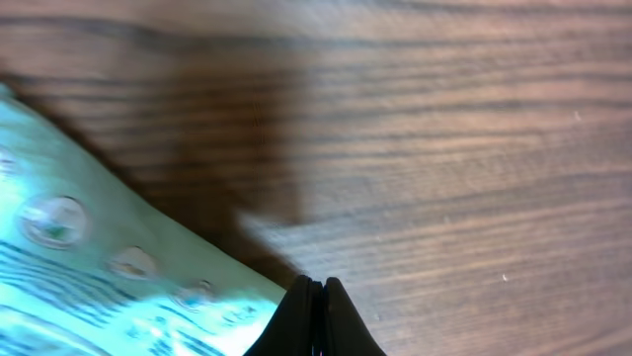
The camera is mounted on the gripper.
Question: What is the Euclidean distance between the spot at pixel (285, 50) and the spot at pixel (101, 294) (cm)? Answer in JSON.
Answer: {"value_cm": 9.3}

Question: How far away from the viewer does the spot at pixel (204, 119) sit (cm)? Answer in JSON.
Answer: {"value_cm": 9.7}

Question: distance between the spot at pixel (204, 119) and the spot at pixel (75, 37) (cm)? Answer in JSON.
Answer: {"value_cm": 3.8}

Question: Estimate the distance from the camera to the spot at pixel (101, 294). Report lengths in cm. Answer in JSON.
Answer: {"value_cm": 9.8}

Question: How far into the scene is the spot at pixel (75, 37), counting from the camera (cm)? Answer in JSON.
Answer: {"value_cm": 8.4}

